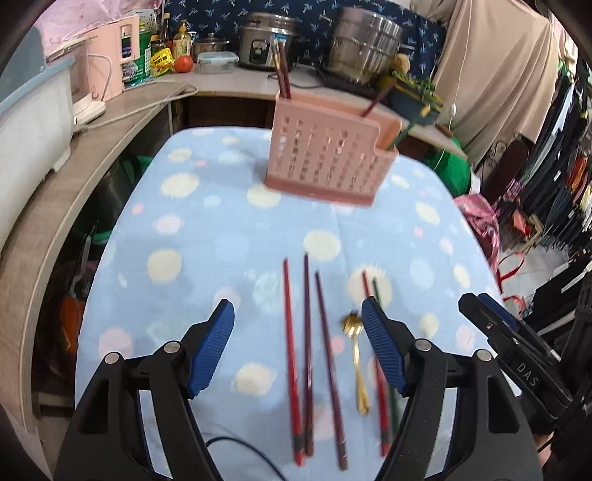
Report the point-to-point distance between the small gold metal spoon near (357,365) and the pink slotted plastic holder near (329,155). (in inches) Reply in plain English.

From the small gold metal spoon near (357,365) to the pink slotted plastic holder near (329,155) it is 10.4 inches.

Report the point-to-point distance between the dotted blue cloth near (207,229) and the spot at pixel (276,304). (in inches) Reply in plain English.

From the dotted blue cloth near (207,229) to the spot at pixel (276,304) it is 5.2 inches.

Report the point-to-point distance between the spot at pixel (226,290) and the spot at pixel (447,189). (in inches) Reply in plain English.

From the spot at pixel (226,290) to the spot at pixel (447,189) it is 43.9 inches.

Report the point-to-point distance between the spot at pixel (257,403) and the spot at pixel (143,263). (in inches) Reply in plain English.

From the spot at pixel (257,403) to the spot at pixel (143,263) it is 8.1 inches.

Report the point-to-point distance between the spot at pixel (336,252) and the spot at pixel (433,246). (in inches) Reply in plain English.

From the spot at pixel (336,252) to the spot at pixel (433,246) it is 7.5 inches.

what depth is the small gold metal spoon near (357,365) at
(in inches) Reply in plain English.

The camera's distance to the small gold metal spoon near (357,365) comes out to 8.5 inches.

